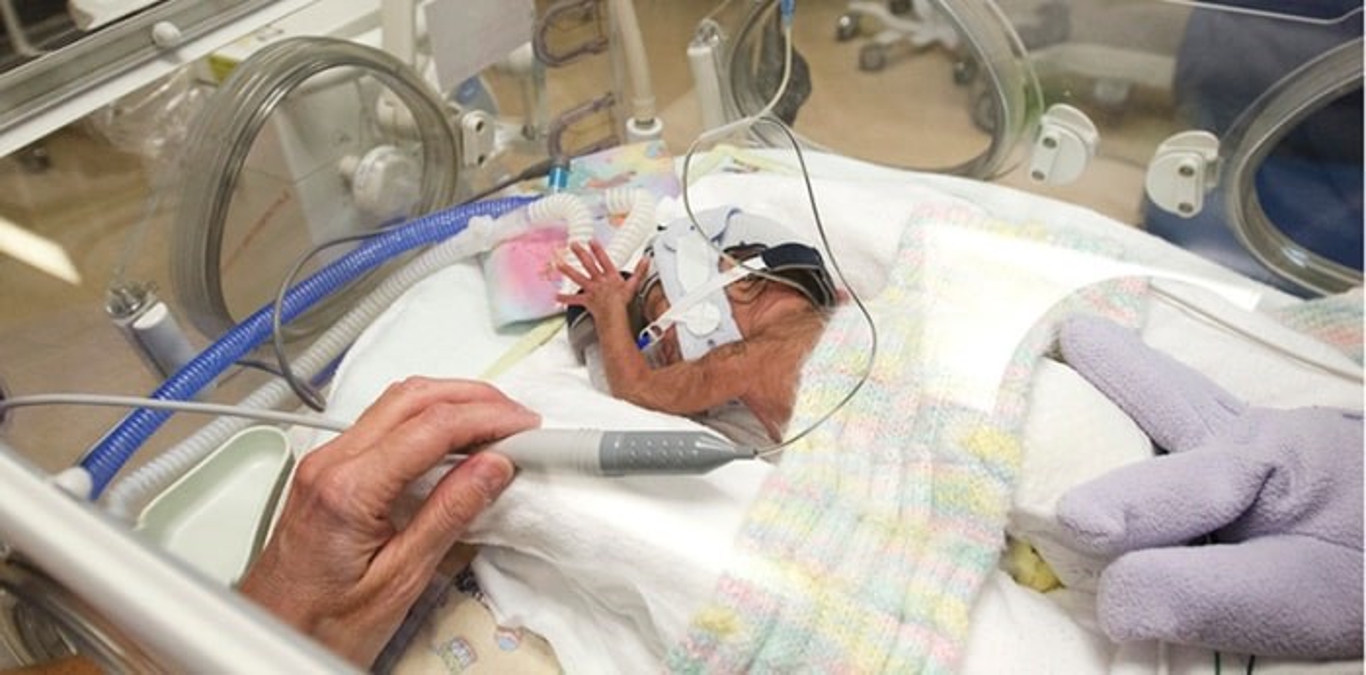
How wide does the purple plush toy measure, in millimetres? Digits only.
190
